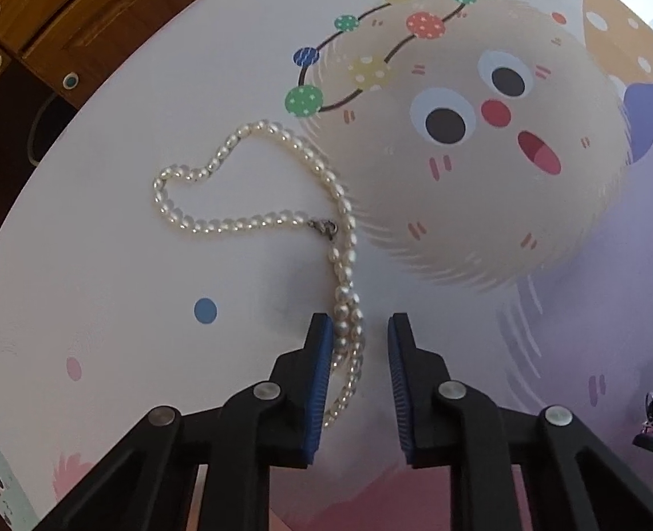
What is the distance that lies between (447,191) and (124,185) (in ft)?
0.49

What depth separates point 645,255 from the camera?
0.12 metres

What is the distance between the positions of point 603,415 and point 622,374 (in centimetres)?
2.2

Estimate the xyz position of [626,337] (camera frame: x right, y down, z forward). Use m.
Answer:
(0.140, 0.040, 0.120)

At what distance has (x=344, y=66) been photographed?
0.477ft

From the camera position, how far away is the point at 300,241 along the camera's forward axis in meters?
0.14

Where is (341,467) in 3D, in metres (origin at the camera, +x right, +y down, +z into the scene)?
(0.004, 0.083, 0.128)

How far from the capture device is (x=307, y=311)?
136 millimetres

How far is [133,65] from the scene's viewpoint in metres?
0.16

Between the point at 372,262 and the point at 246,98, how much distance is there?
9.5 centimetres

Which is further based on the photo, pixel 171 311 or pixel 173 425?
pixel 171 311

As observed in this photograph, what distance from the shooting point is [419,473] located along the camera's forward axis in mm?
125

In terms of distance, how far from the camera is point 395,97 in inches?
5.57

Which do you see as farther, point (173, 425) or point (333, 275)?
point (333, 275)

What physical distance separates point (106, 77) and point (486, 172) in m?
0.71

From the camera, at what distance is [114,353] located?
142 millimetres

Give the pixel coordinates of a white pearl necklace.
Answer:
(256, 204)
